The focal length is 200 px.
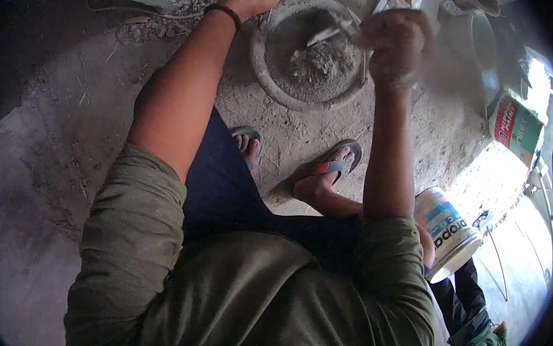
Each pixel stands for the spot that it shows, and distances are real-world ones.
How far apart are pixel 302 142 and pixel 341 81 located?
0.275 m

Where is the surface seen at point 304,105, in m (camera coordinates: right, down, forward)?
(0.059, -0.138, 0.396)

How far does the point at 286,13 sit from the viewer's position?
29.9 centimetres

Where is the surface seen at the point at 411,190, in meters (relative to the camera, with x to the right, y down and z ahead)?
(0.217, 0.028, 0.267)

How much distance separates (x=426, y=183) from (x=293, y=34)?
0.852 m

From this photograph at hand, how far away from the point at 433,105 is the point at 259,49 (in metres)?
0.654

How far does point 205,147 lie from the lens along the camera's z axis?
29.6cm

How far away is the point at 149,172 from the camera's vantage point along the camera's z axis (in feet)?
0.535

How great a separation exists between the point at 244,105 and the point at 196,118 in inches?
14.00

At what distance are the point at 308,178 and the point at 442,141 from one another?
0.626 metres

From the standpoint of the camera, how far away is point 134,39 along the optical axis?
1.197ft

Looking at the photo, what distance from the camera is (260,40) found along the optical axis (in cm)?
30.7

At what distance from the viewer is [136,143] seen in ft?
0.571

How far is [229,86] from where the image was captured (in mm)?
499

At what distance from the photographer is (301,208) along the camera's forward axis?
745 millimetres

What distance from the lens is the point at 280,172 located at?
0.662 meters

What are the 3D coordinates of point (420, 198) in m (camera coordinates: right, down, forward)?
(0.680, 0.118, 0.756)
